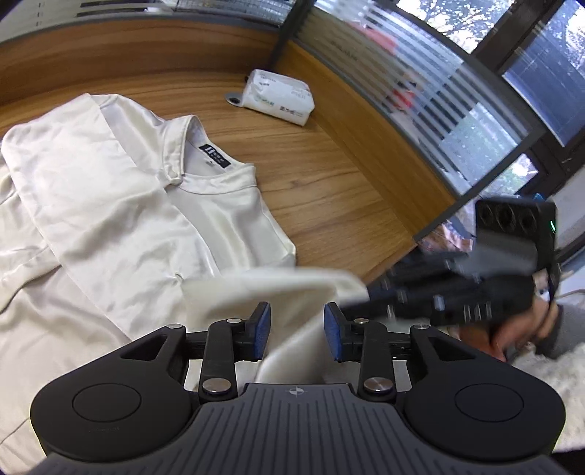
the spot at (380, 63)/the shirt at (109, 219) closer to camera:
The shirt at (109, 219)
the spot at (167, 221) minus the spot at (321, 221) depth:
-13.1 cm
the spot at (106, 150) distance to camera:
33.3 cm
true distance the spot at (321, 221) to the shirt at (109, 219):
33.4 cm
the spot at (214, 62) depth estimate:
57.6 cm
